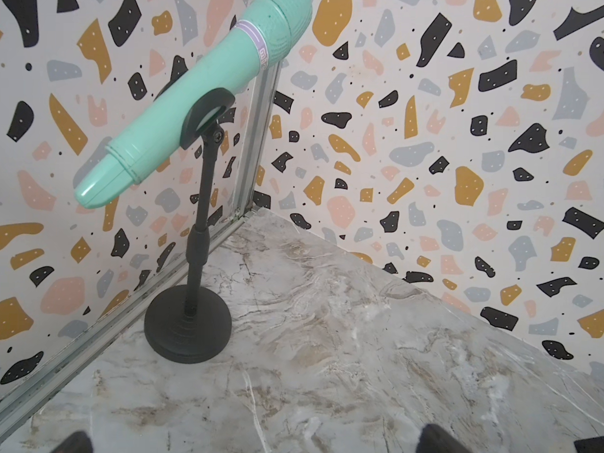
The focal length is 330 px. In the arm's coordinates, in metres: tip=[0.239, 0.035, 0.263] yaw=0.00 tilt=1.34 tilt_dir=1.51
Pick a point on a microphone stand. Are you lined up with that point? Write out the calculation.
Microphone stand: pixel (189, 330)
Spot straight below the gripper: below the picture
Error right in the picture: about -0.027 m
Error up in the picture: about 0.219 m
Picture right, in the arm's axes = (cos(yaw), sin(yaw)) = (cos(0.00), sin(0.00)) = (1.000, 0.000)
Picture up, in the arm's axes = (-sin(yaw), cos(yaw)) = (0.000, 1.000)
Move = error right * picture right + error up * picture up = -0.027 * (1.000, 0.000) + 0.219 * (0.000, 1.000) = (-0.027, 0.219) m
New position = tip + move = (0.239, 0.035) + (-0.027, 0.219) = (0.212, 0.254) m
Length of the move = sqrt((-0.027)^2 + 0.219^2) = 0.221 m
Lined up (within 0.02 m)? 0.221 >= 0.02, so no
